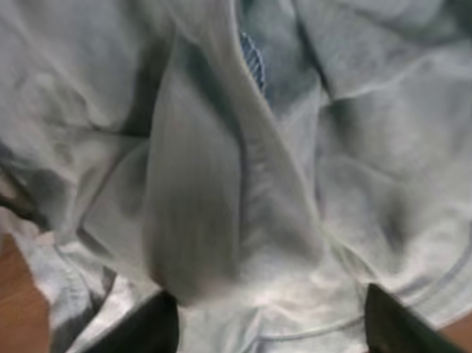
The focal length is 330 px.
left/right distance from the fingertips to the cloth at (391, 173)
1. 0.04 meters right 2. 0.04 meters left
-> 1
What vertical jog, in the gripper frame, puts the fingertips in line with the cloth at (391, 173)?
1. 0.03 meters down 2. 0.03 meters up
-> 2
